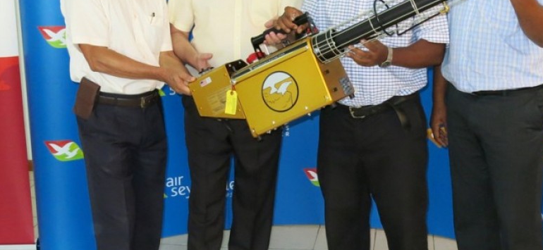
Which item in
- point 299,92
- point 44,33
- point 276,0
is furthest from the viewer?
point 44,33

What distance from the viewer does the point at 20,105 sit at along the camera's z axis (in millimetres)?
3947

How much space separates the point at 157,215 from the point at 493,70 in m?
1.55

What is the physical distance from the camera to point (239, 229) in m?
3.40

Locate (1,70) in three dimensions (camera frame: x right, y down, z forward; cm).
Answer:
(-137, -28, 386)

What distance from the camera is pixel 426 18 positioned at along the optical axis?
8.36 feet

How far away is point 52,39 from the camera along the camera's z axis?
374 cm

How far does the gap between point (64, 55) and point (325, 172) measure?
154cm

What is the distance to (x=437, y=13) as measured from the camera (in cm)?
251

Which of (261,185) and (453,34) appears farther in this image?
(261,185)

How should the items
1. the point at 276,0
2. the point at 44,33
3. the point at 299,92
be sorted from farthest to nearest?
the point at 44,33 > the point at 276,0 > the point at 299,92

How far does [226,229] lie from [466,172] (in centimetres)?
197

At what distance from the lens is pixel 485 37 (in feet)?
8.79

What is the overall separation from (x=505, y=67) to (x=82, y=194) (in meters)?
2.38

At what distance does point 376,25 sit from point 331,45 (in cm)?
19

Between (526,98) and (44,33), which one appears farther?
(44,33)

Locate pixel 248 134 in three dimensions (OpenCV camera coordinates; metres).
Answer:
(-0.10, 0.04, 3.15)

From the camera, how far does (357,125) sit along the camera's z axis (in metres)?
2.89

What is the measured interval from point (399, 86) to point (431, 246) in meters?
1.56

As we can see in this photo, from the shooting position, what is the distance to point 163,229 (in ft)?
14.4

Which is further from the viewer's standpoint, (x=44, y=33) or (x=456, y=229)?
(x=44, y=33)

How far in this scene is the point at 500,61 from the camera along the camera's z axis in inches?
105

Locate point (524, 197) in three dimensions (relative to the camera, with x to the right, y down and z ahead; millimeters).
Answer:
(973, 282, 2733)
